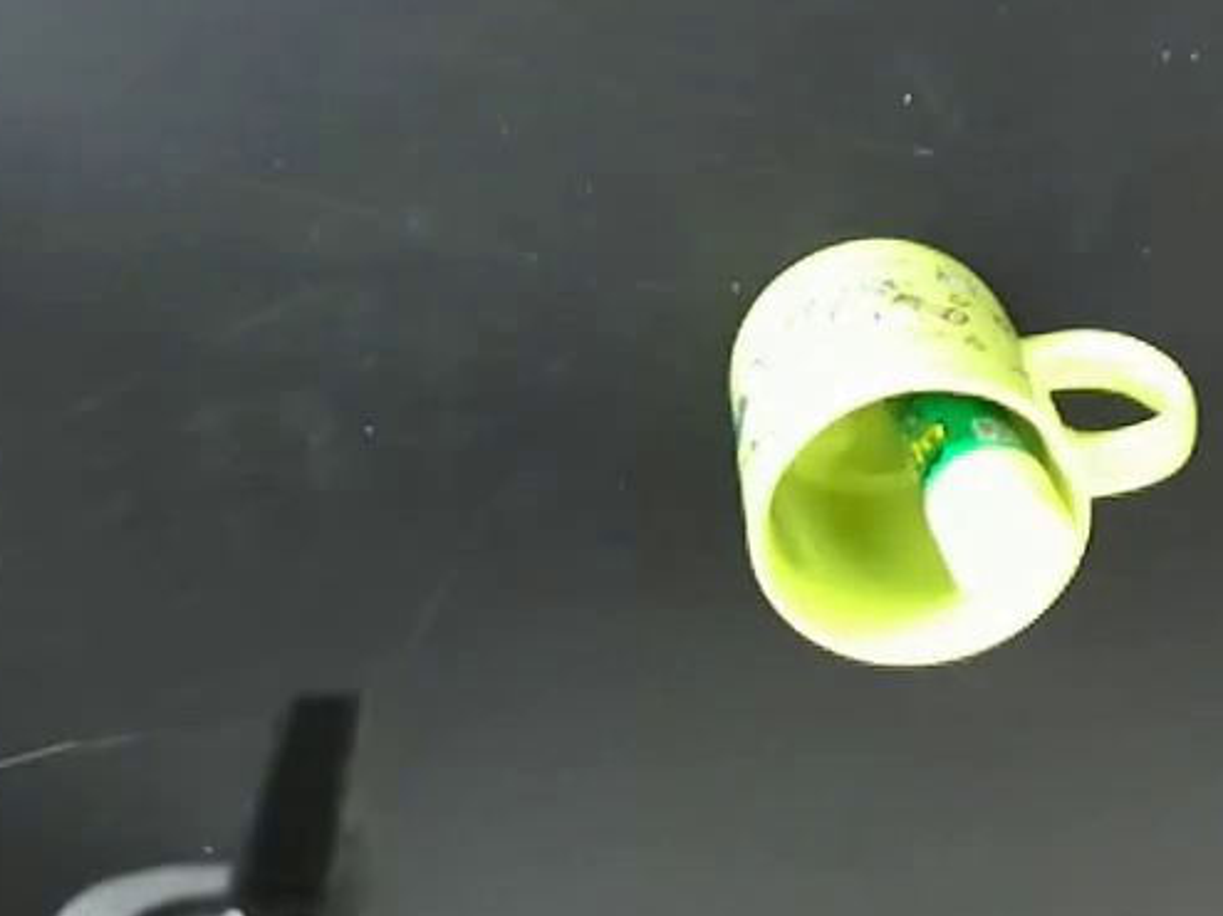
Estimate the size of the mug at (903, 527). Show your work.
Actual size: about 10.3 cm
Edge pixels: (845, 656), (1002, 308)
Size in the image = sqrt((1002 - 845)^2 + (656 - 308)^2) = 382 px
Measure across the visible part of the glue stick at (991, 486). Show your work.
Actual size: about 3.2 cm
Edge pixels: (923, 507), (1049, 469)
Size in the image = sqrt((1049 - 923)^2 + (507 - 469)^2) = 132 px
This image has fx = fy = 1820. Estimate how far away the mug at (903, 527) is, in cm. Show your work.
Depth = focal length * actual size / size in the image = 1820 * 10.3 / 382 = 49.1 cm
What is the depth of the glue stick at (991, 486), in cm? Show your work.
Depth = focal length * actual size / size in the image = 1820 * 3.2 / 132 = 44.1 cm
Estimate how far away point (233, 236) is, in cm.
53.3
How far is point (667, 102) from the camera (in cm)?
50.9
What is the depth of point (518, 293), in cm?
54.0
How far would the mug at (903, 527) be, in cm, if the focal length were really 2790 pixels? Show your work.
Depth = focal length * actual size / size in the image = 2790 * 10.3 / 382 = 75.2 cm
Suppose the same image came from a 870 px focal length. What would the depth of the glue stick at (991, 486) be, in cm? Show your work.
Depth = focal length * actual size / size in the image = 870 * 3.2 / 132 = 21.1 cm
